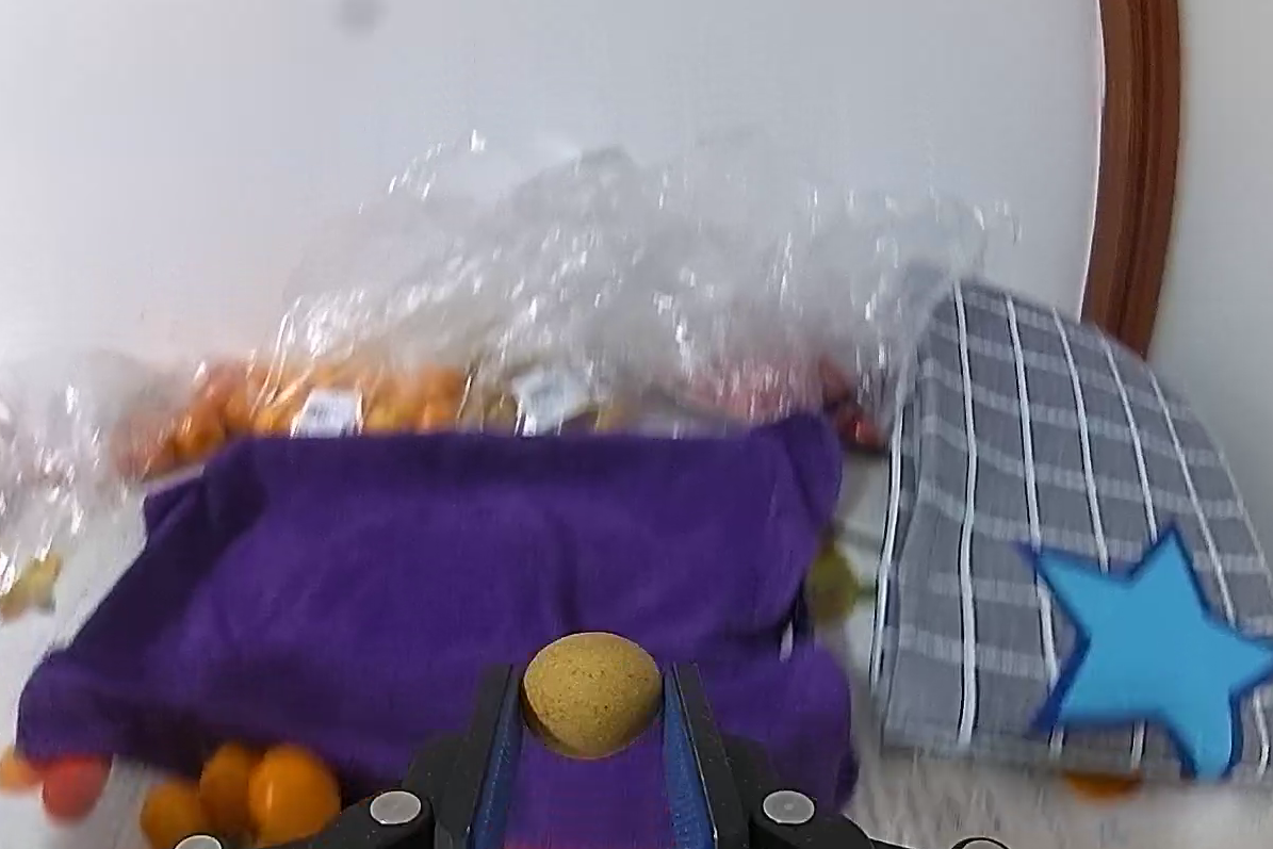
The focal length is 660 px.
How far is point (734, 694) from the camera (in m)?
0.237
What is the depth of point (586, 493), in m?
0.352
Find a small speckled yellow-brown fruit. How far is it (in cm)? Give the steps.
Pixel: (590, 692)
Endpoints: (591, 633), (591, 758)
Span in the image = 758 - 633 = 125 px
Actual span ~ 2.3 cm
Depth = focal length * actual span / span in the image = 660 * 2.3 / 125 = 12.1 cm
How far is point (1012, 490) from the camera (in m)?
0.289
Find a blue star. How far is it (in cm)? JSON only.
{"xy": [1102, 581], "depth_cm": 24.3}
